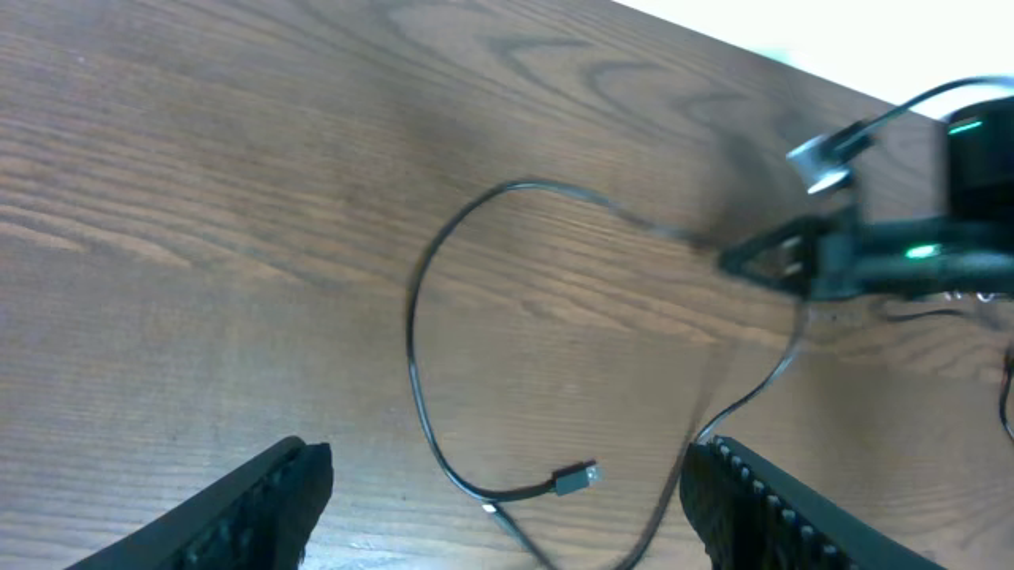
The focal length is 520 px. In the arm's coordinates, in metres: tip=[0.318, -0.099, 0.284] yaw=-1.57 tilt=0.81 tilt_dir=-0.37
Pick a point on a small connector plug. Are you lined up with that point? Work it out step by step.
Small connector plug: at (575, 477)
Where the gripper would land, going straight down: (360, 441)
Offset right in the picture: about 0.165 m
Offset up in the picture: about -0.026 m
Picture right, in the arm's axes = (cos(yaw), sin(yaw)) = (cos(-1.57), sin(-1.57)) = (0.001, -1.000)
Picture up, in the arm's axes = (-sin(yaw), cos(yaw)) = (1.000, 0.001)
Move = offset right * picture right + offset up * picture up = 0.165 * (0.001, -1.000) + (-0.026) * (1.000, 0.001) = (-0.026, -0.165) m
Goal = tip + move = (0.318, -0.099) + (-0.026, -0.165) = (0.292, -0.264) m
Length of the move = sqrt((-0.026)^2 + (-0.165)^2) = 0.167 m
Lined up (within 0.02 m)? 0.167 >= 0.02, so no
